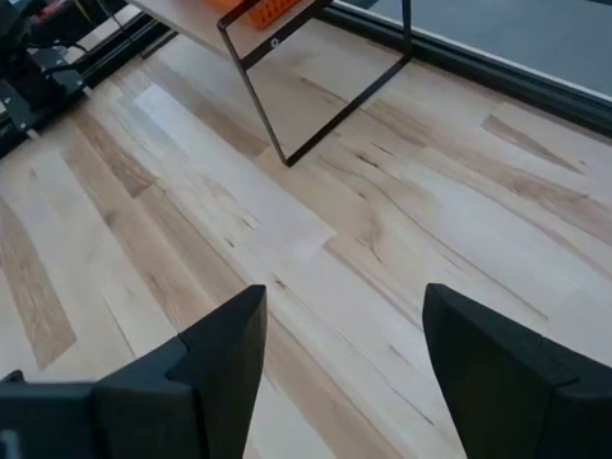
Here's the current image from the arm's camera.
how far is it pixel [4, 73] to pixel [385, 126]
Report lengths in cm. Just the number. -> 56.4
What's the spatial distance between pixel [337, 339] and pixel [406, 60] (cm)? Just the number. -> 34.2
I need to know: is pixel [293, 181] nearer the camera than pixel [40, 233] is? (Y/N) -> Y.
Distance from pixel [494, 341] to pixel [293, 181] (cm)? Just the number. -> 38.6
